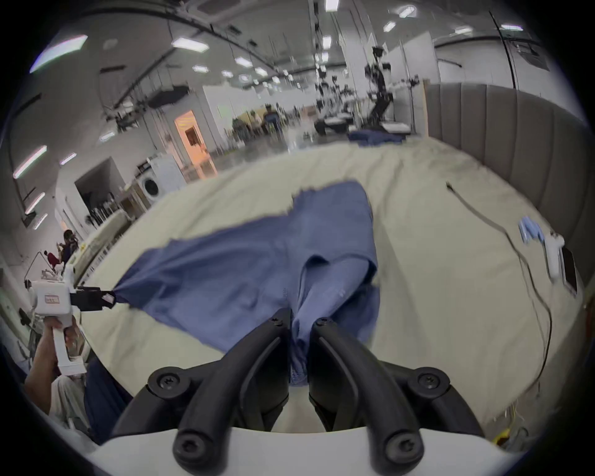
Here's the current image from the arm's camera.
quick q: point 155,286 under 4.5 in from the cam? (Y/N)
N.
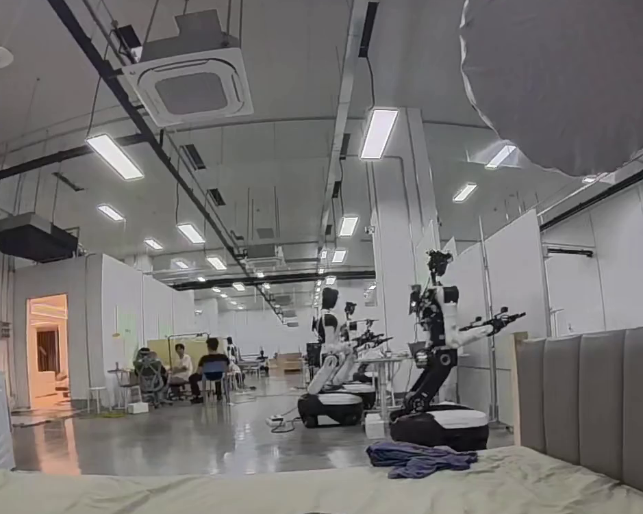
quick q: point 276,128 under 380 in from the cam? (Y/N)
Y.
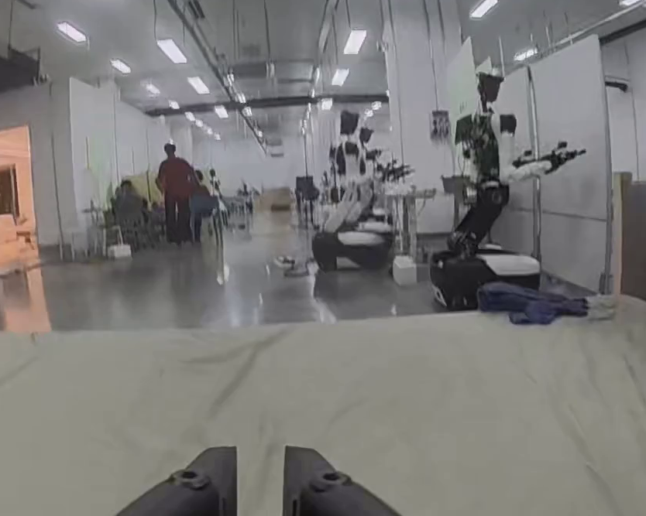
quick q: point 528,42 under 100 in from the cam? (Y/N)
N.
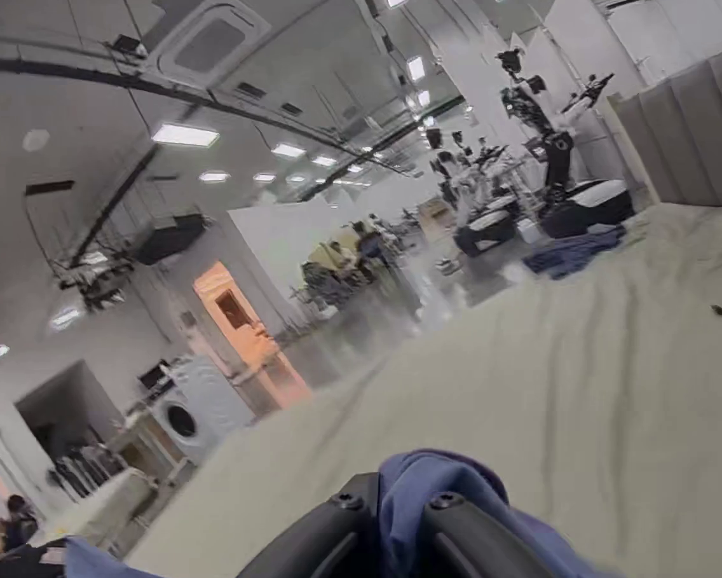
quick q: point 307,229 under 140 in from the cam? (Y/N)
N.
